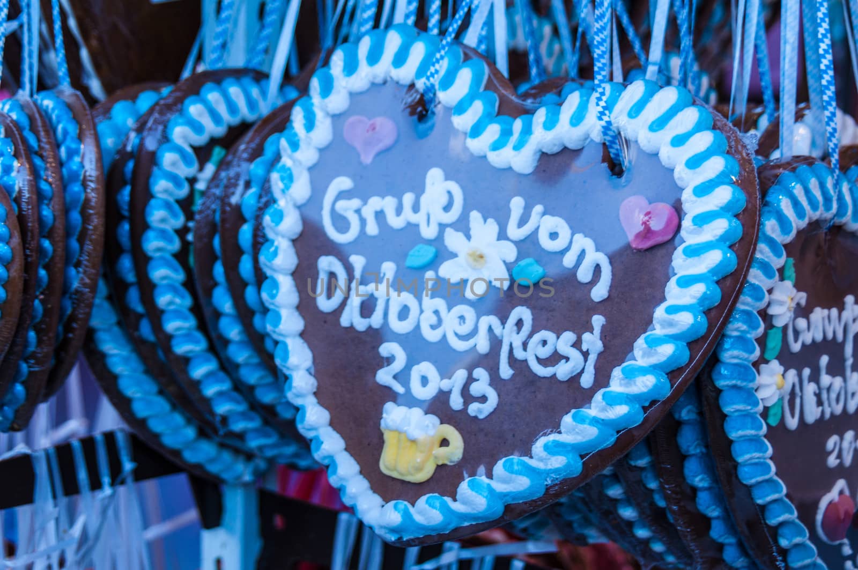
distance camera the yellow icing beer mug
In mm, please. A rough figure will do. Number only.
453
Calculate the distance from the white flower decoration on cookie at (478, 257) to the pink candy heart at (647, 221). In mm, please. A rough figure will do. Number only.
66
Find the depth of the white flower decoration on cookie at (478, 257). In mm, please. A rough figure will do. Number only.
446
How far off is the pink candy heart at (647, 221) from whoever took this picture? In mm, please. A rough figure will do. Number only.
407
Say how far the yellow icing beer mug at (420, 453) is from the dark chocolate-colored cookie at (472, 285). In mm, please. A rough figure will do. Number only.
63
